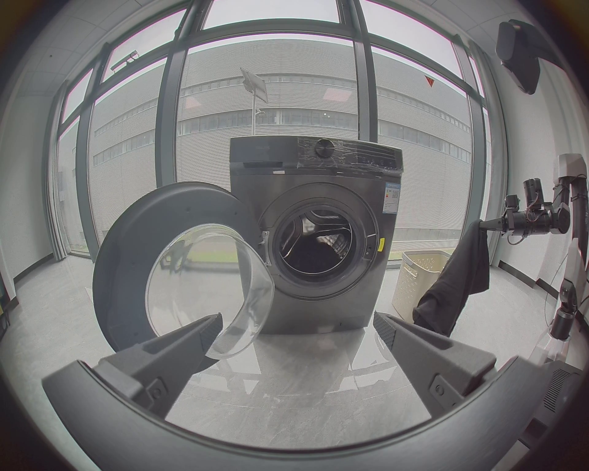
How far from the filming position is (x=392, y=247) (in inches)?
51.38

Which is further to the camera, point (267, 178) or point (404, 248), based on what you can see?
point (404, 248)

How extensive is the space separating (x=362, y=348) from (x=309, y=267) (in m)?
0.465

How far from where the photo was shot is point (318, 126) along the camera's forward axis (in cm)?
97.7

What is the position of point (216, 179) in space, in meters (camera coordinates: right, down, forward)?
(-0.567, -0.410, 1.061)

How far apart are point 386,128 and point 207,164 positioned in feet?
4.512

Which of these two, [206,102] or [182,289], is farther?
[206,102]

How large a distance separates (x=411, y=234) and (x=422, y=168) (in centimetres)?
60.0

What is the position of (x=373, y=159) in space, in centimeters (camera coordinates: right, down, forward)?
(26.0, -24.8, 45.8)

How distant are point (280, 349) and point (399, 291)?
72.4 cm

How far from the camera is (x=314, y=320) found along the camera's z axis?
664 millimetres

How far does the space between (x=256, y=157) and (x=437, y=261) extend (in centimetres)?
119.1

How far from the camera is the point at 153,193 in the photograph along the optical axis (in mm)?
201

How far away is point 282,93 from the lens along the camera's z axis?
35.10 inches

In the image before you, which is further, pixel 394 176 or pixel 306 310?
pixel 306 310

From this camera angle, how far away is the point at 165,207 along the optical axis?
0.213m

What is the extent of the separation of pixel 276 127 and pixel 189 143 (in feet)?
2.202

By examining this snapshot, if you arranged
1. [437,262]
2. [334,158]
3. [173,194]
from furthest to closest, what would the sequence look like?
[437,262]
[334,158]
[173,194]

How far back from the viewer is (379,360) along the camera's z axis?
53.7 cm

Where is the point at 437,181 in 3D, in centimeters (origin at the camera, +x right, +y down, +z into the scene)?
(133.5, -50.4, 112.2)

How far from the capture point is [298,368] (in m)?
0.537

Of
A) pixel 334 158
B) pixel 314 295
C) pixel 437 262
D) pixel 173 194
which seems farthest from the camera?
pixel 437 262

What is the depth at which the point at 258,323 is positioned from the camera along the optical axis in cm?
37.0
